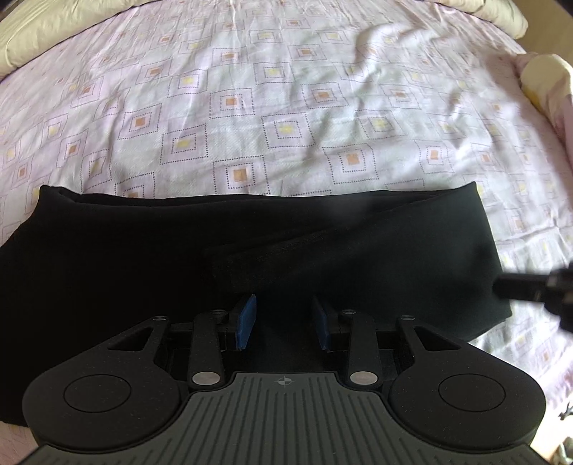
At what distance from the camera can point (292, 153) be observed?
0.656ft

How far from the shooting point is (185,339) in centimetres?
8.9

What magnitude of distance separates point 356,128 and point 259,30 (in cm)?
19.4

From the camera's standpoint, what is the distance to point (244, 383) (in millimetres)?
60

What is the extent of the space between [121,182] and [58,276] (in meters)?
0.09

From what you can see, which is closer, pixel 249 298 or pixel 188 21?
pixel 249 298

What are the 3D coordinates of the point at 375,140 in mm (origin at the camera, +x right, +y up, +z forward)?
(80, 85, 209)

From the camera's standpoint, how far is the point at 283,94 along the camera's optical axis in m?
0.22

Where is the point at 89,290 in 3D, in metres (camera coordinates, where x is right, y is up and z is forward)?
(-0.123, -0.032, 0.138)

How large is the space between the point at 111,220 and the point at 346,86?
0.24m

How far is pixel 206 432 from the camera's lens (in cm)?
4.4

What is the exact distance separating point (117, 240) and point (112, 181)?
6.9cm

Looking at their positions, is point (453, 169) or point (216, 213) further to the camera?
point (453, 169)

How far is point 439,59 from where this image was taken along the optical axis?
27.1 centimetres

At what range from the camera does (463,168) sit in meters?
0.21

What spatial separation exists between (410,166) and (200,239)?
176 millimetres

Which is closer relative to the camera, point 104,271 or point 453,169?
point 104,271

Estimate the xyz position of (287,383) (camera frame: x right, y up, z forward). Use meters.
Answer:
(0.001, -0.036, 0.060)

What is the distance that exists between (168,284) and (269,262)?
0.06 metres

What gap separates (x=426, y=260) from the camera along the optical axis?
157 millimetres

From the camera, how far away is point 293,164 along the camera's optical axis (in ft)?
0.64

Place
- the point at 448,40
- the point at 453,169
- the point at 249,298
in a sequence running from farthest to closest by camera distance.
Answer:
the point at 448,40 → the point at 453,169 → the point at 249,298

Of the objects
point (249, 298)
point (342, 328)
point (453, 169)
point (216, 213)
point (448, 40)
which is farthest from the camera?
point (448, 40)
